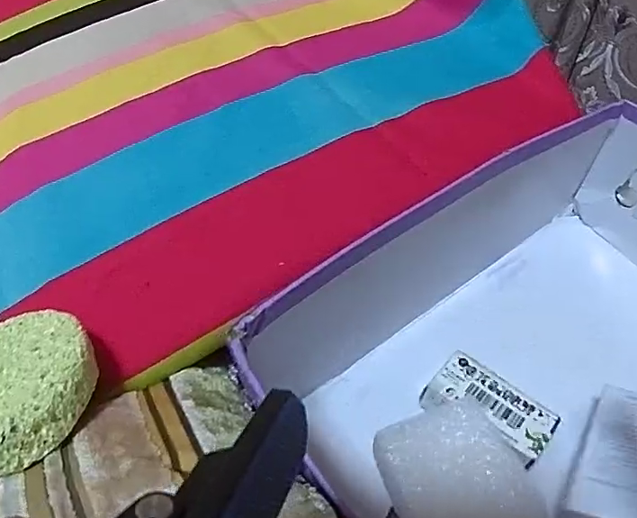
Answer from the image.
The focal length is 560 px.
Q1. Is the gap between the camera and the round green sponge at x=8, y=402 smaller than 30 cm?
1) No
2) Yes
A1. 2

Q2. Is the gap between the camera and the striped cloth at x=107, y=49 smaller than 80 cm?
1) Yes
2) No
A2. 1

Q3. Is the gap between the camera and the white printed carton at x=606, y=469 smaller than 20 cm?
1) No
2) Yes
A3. 1

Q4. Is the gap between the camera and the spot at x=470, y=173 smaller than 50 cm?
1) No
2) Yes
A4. 2

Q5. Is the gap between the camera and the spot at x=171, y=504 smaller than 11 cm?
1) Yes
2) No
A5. 1

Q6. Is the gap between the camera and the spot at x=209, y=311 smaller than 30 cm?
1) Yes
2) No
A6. 1

